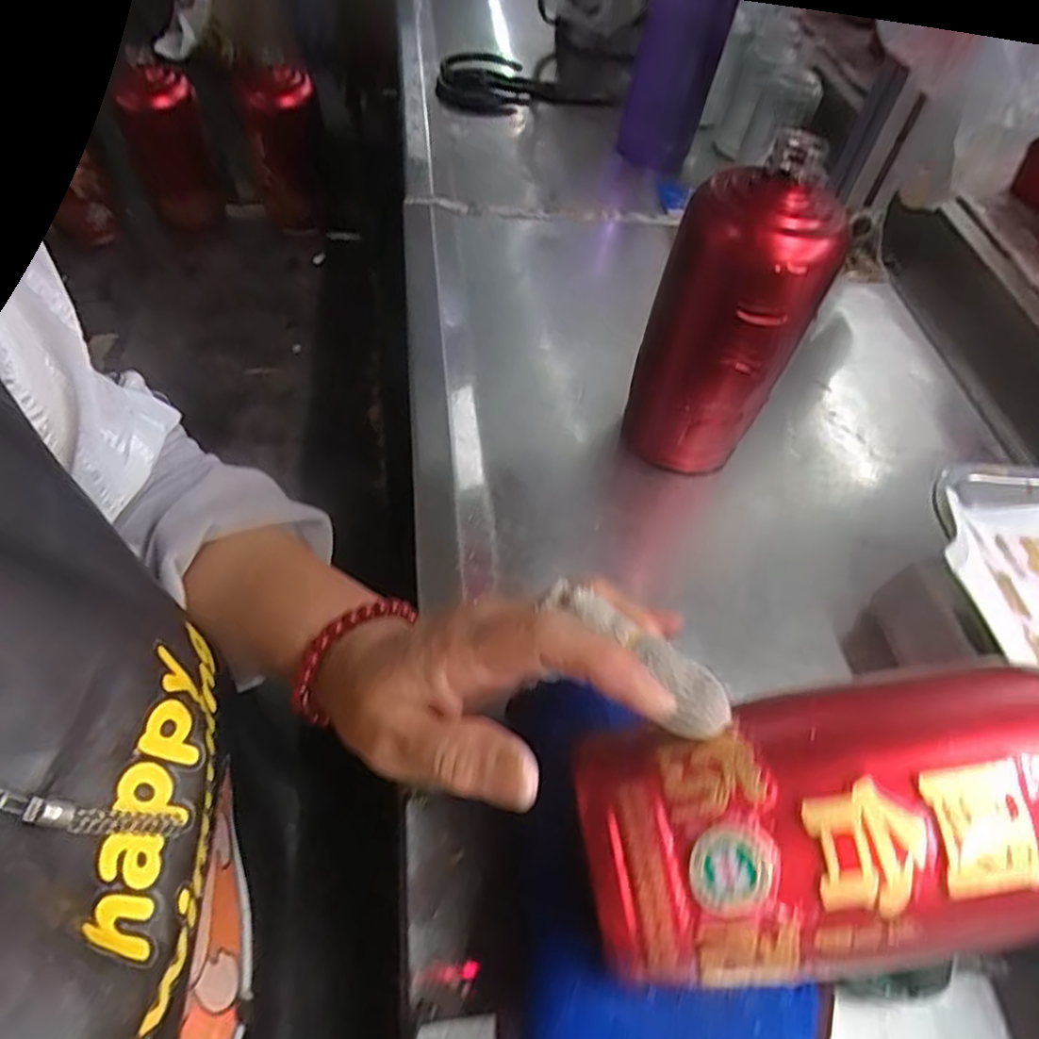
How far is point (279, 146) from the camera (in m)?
0.774
